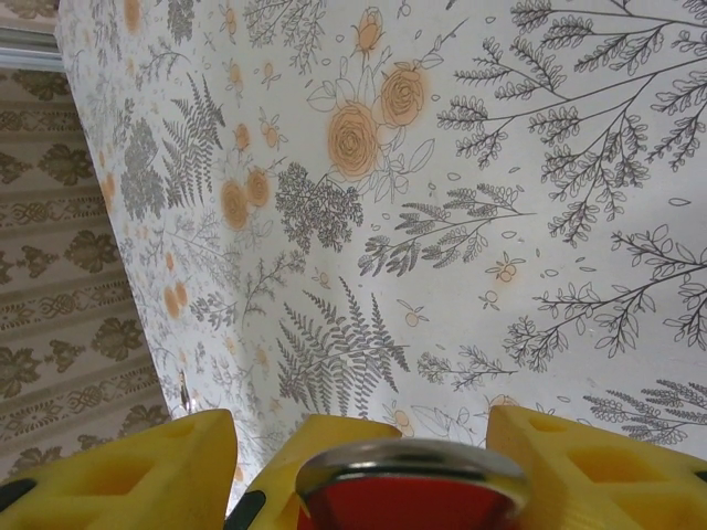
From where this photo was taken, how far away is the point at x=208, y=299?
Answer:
42.6 centimeters.
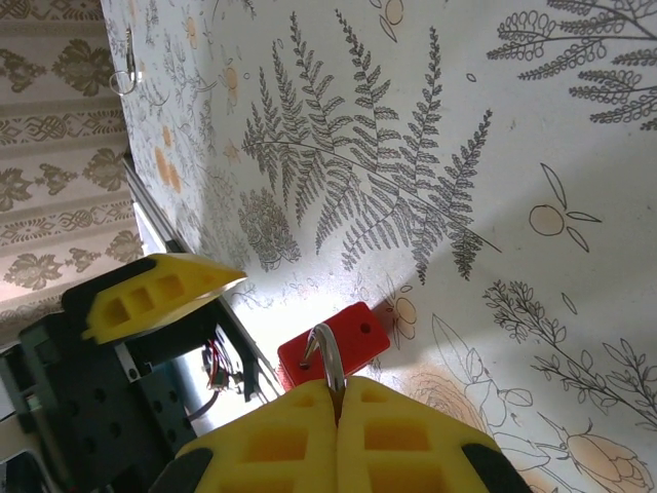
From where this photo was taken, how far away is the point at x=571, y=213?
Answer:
9.2 centimeters.
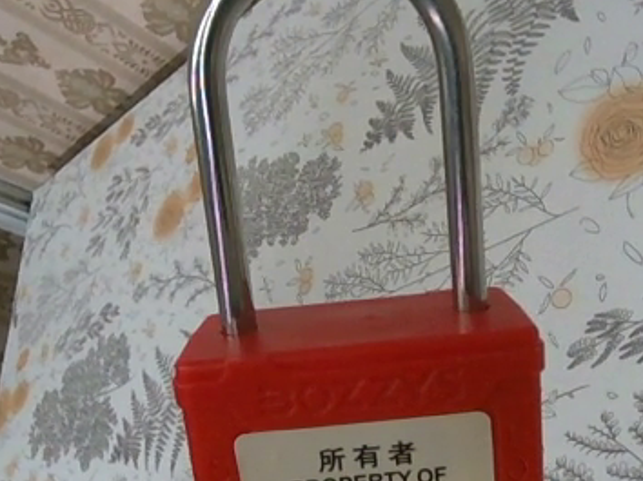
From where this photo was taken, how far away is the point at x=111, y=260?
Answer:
61.9 centimeters.
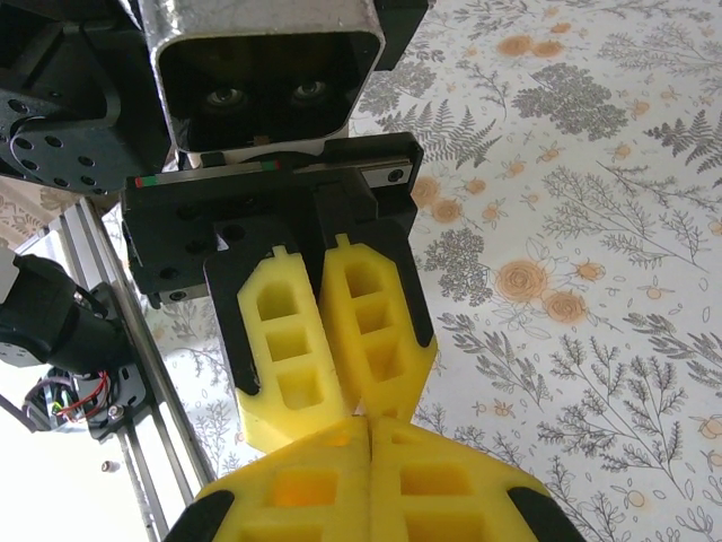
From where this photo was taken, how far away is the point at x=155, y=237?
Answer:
12.5 centimeters.
